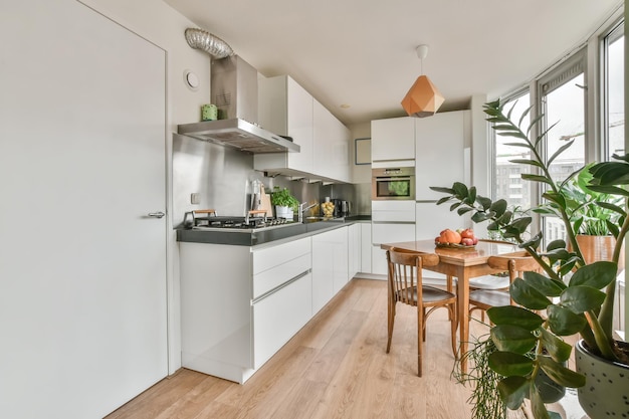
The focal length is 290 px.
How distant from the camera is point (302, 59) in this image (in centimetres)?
276

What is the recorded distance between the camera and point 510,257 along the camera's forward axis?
6.06 ft

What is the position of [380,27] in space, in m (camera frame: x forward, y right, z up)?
(2.26, 0.50, 1.39)

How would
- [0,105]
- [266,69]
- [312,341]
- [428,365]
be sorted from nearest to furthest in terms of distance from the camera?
[0,105], [428,365], [312,341], [266,69]

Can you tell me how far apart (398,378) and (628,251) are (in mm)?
1518

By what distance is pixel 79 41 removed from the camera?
1487 millimetres

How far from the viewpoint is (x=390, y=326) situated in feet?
7.29

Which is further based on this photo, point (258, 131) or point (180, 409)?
point (258, 131)

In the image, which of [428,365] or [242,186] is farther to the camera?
[242,186]

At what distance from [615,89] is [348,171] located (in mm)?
3057

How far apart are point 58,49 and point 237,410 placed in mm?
2040

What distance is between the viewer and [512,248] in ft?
7.43

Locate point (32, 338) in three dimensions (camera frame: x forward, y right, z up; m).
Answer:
(1.31, -1.26, -0.57)

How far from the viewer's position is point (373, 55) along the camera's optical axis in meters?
2.69

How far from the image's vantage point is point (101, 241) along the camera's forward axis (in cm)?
158

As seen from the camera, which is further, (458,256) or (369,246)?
(369,246)

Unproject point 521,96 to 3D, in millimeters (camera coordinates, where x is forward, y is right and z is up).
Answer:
(3451, 2433, 1319)

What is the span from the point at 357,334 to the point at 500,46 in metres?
2.79

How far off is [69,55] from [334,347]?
2.45 meters

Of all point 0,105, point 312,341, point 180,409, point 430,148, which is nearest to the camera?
point 0,105

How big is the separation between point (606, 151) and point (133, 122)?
11.3ft

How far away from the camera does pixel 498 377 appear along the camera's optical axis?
62 centimetres

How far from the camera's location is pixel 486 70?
9.97ft
